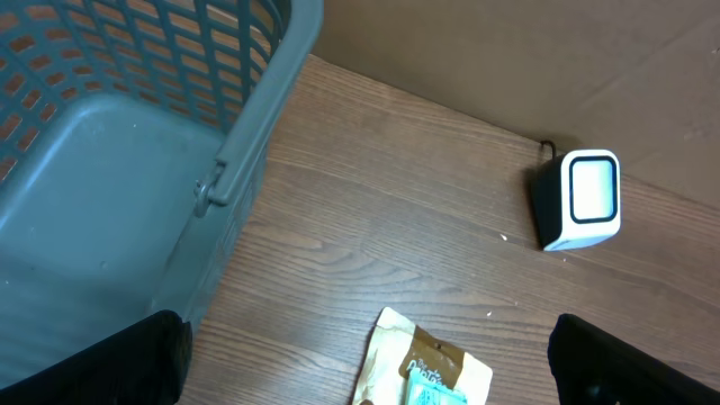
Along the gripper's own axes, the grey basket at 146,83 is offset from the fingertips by twenty-three centimetres to the left, two centimetres up and thirty-three centimetres forward.
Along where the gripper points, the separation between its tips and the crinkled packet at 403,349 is twenty-three centimetres.
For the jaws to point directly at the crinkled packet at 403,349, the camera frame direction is down.
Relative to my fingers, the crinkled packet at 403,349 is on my right.
